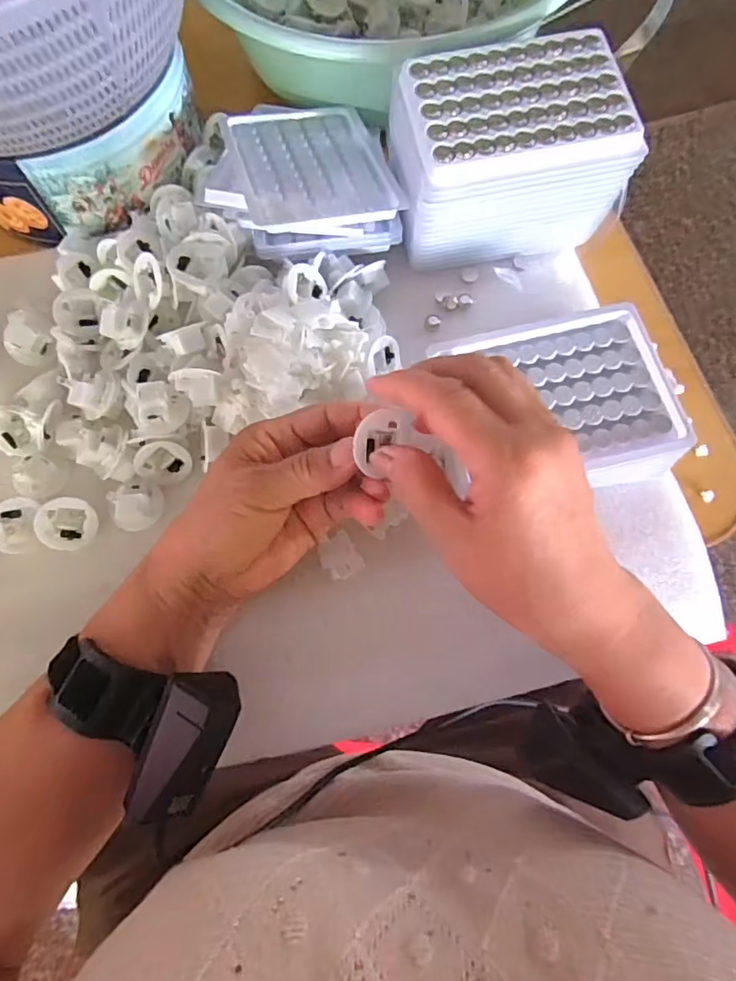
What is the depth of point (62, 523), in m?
0.319
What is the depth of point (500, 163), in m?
0.302
